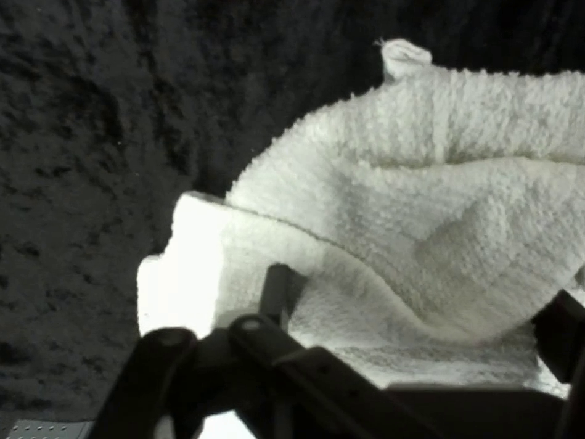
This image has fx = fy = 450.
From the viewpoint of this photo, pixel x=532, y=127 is 12.8 cm away.
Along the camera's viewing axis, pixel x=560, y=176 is 12.3 cm out.
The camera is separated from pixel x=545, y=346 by 13.2 cm.
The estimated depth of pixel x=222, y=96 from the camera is 15.6 cm.
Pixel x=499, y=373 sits 13.4 cm from the camera.
